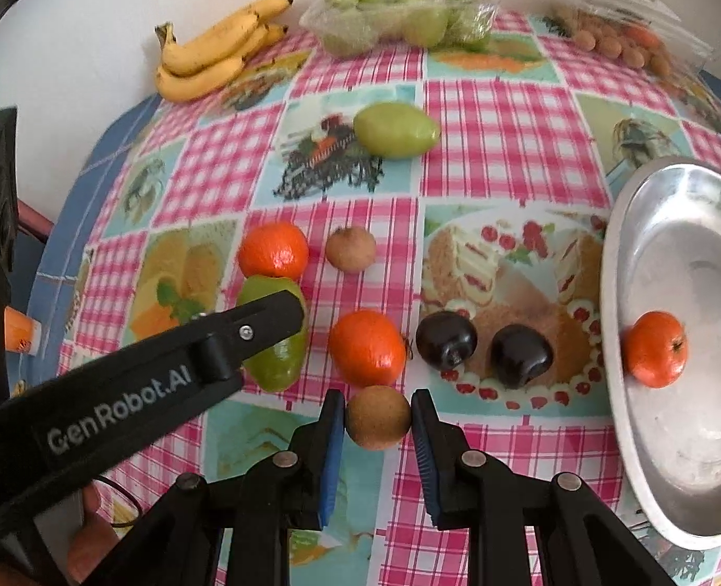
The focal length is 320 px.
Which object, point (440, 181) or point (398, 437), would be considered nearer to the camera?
point (398, 437)

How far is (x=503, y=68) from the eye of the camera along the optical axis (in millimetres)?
207

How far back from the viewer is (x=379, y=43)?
242 mm

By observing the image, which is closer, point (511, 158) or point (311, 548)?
point (311, 548)

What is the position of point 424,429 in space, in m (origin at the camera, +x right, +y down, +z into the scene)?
(0.020, 0.042, 0.091)

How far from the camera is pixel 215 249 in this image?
0.723 feet

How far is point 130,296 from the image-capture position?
0.787 ft

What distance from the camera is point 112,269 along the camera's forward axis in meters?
0.265

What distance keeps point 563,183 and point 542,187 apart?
1.6 cm

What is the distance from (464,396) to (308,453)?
91 mm

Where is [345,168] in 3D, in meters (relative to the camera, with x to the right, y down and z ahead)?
(-0.011, -0.086, 0.210)

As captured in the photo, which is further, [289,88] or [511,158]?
[289,88]

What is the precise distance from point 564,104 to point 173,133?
0.416m

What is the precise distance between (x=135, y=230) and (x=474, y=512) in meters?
0.355

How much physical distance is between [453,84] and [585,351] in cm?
21.8

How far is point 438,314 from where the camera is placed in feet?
0.476

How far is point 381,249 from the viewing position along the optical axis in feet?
0.595

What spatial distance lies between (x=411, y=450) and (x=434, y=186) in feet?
0.493

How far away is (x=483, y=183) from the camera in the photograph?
0.177m

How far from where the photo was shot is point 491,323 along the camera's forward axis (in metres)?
0.151

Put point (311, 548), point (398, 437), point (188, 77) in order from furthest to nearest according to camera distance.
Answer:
point (188, 77) → point (311, 548) → point (398, 437)

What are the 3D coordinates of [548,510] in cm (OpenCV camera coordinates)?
(4.7, 5.3, 5.6)

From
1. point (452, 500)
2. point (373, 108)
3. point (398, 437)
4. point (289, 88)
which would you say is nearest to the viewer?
point (452, 500)
